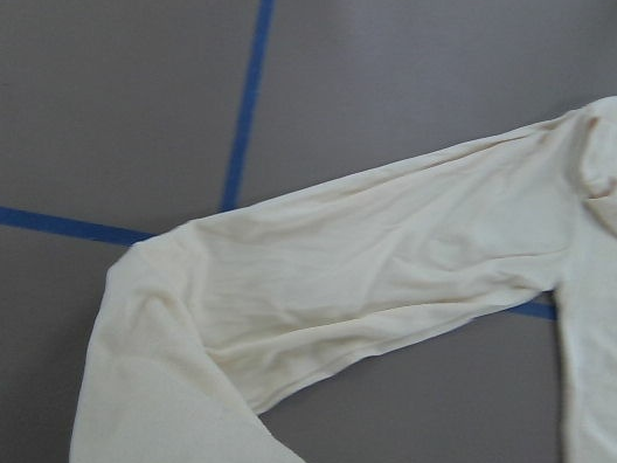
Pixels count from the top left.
Question: What distance is there between the point at column 8, row 330 and the point at column 49, row 139, in millimetres? A rough figure will do. Just the number.
Answer: 119

Question: Could you work out the distance between the point at column 541, row 142 and the point at column 59, row 205, in millimetres? A rough figure will do. Just the number.
Answer: 367

Question: From where this photo was taken, how far away is the point at column 457, row 323, in millimetres? A rough figure will do. Just the number.
Answer: 386

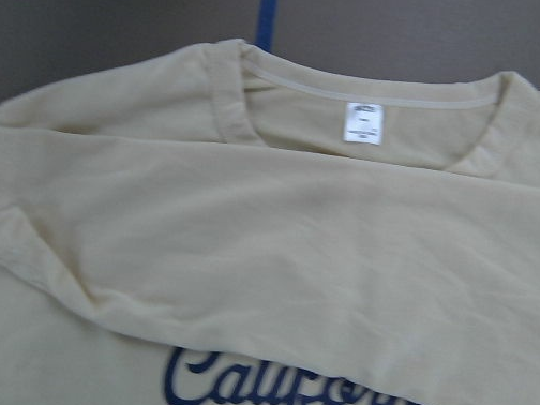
Question: What distance is there between the point at column 171, row 15 and the point at column 351, row 116, in millimetres? A rough figure will do. Just the number.
Answer: 127

Question: Could you work out the distance between the point at column 101, row 32 and the point at column 414, row 203, in millimetres? A rough figure will do. Just the number.
Answer: 214

Question: From where this photo was taken, how far away is the point at column 171, row 15, in millimetres? A rough figure will do. Just the number.
Answer: 304

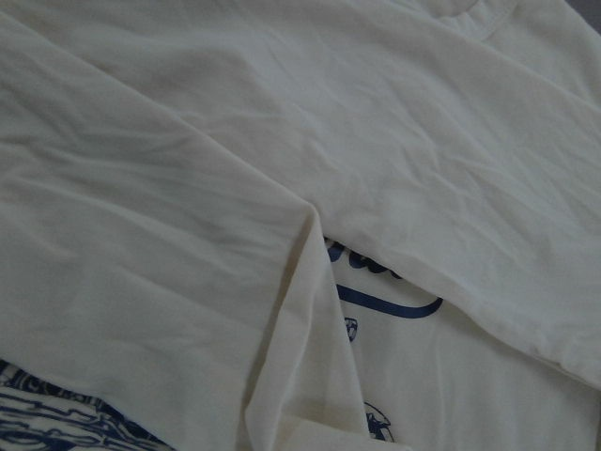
Question: What distance is there between the point at column 326, row 129 and the point at column 546, row 124, in millimetres? A rough figure will do. Just the number.
Answer: 122

Question: Could you work out the distance between the point at column 2, row 270 and the point at column 255, row 133, in millimetres? A rough figure will do. Just the number.
Answer: 113

Question: From where this photo was taken, how far away is the point at column 499, row 73, in millimetres? A rough figure will do. Just the number.
Answer: 230

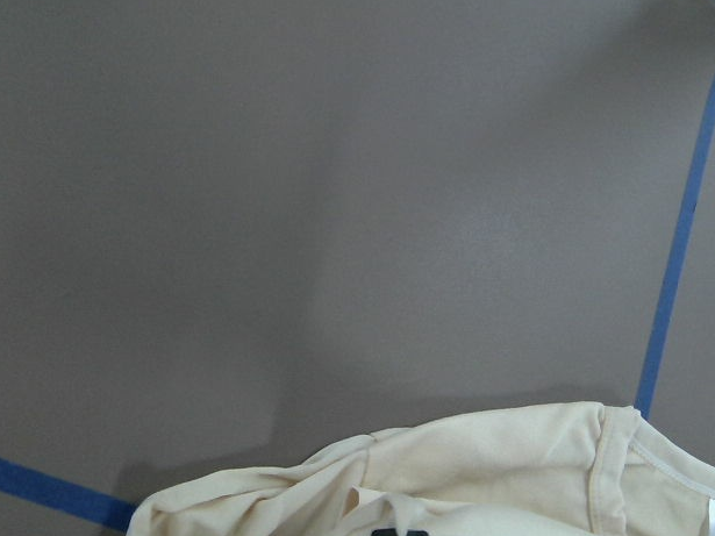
Question: What distance is there between the point at column 415, row 281 and the point at column 217, row 372, in millimetres? A rough figure will do. Just the number.
Answer: 94

Question: Could you work out the distance between the point at column 172, row 278 and the point at column 447, row 491, in millimetres? A rough figure will do. Just the number.
Answer: 145

Question: From where this photo was taken, how far away is the point at column 14, row 520, in millimetres? A rough figure will do. Just the number.
Answer: 186

